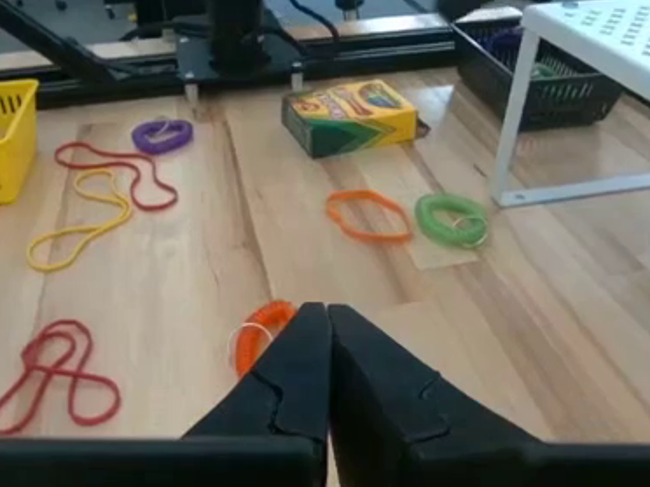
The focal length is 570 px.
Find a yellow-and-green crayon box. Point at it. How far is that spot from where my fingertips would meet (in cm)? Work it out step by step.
Where the fingertips would meet: pixel (335, 324), depth ≈ 10.9 cm
Yellow-and-green crayon box: pixel (348, 117), depth ≈ 46.2 cm
Forward = object depth − fingertip depth = 46.2 − 10.9 = 35.3 cm
Right of the fingertips ≈ 4.5 cm
Down from the fingertips ≈ -10.8 cm
Total distance = √(forward² + right² + down²) = √(35.3² + 4.5² + (-10.8)²) = 37.2 cm
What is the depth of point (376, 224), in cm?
39.1
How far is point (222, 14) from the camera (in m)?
0.542
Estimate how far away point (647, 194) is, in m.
0.409
